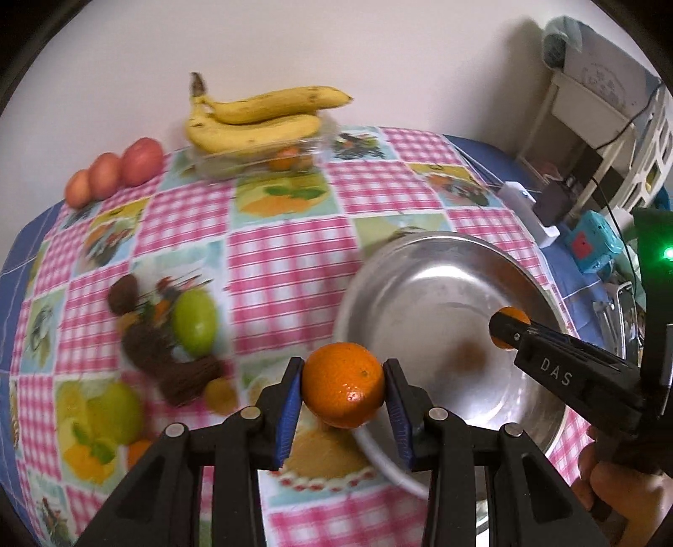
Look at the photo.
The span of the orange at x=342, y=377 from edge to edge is 35 millimeters.
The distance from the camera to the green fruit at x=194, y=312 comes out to 169 millimeters.
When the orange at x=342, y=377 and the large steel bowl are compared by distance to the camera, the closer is the orange.
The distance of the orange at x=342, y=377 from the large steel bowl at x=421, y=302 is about 149 millimeters.
